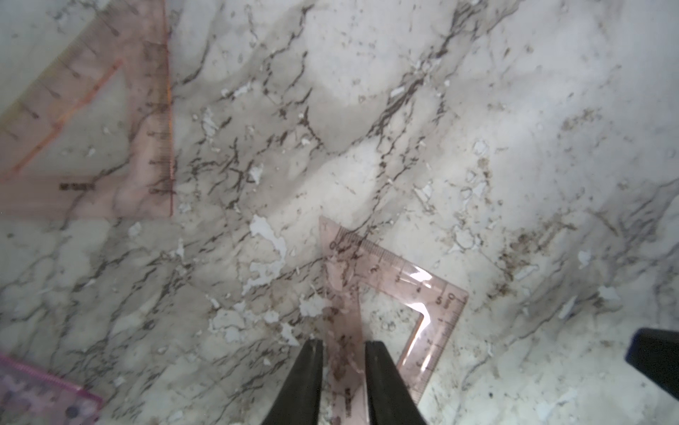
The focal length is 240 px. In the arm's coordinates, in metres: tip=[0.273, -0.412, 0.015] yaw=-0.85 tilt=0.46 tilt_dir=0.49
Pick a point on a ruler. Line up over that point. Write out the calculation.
Ruler: at (121, 43)
Going straight down, the gripper lands at: (341, 347)
Gap right in the picture ≈ -0.079 m
Gap up in the picture ≈ 0.110 m
Picture right, in the arm's axes = (cos(yaw), sin(yaw)) = (cos(-0.85), sin(-0.85)) = (0.660, -0.751)
Picture up, in the arm's axes = (-sin(yaw), cos(yaw)) = (0.751, 0.660)
Move = gap right × picture right + gap up × picture up = -0.079 × (0.660, -0.751) + 0.110 × (0.751, 0.660) = (0.030, 0.132) m
Goal = tip + move = (0.273, -0.412) + (0.030, 0.132) = (0.303, -0.280) m
Length of the move = √(0.030² + 0.132²) = 0.135 m
Lined up already (within 0.02 m)? 0.135 ≥ 0.02, so no
